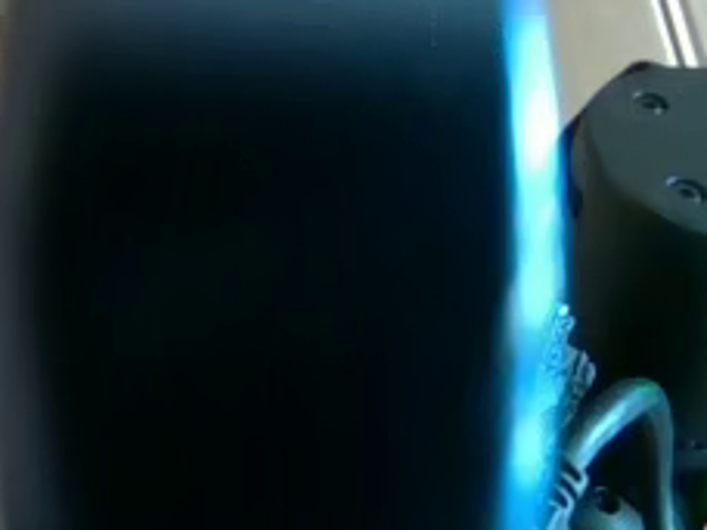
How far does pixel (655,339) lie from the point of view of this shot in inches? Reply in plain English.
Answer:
I'd estimate 7.5 inches.
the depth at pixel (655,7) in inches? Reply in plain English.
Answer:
I'd say 37.5 inches.
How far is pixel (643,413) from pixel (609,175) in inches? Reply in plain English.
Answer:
Around 1.9 inches.
